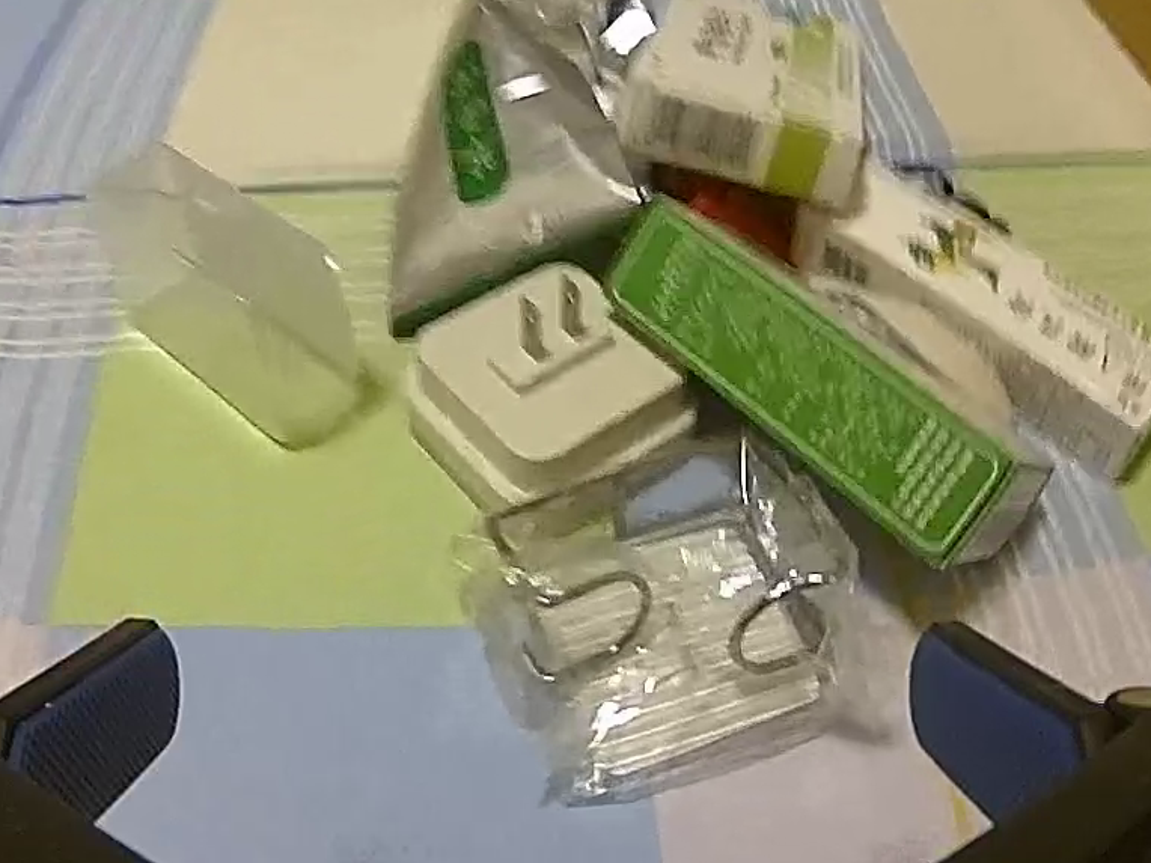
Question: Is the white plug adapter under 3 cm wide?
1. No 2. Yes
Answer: 1.

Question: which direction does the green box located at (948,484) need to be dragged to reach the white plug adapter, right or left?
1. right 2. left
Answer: 2.

